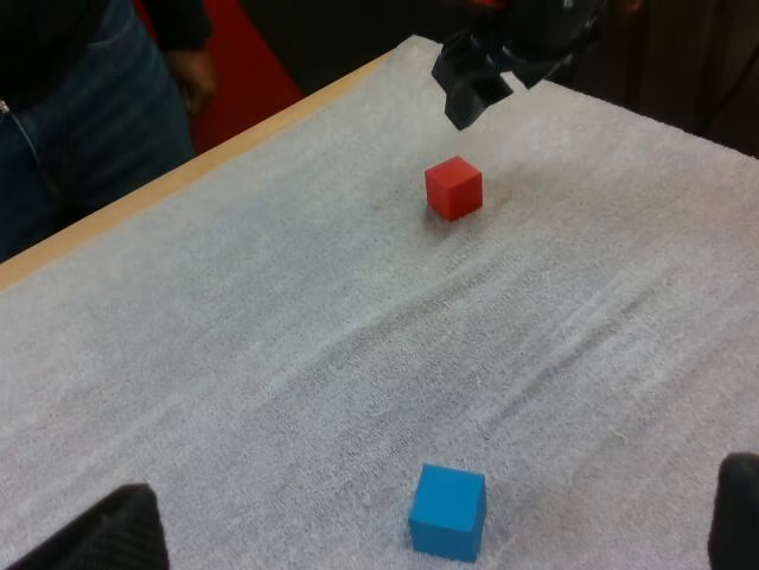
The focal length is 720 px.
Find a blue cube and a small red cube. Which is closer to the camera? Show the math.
Blue cube: pixel (446, 519), depth ~ 41.4 cm
Small red cube: pixel (454, 181), depth ~ 62.9 cm
Depths: 41.4 < 62.9
Closer to the camera: blue cube
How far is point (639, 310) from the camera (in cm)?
54.1
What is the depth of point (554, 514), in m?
0.443
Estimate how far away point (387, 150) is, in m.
0.719
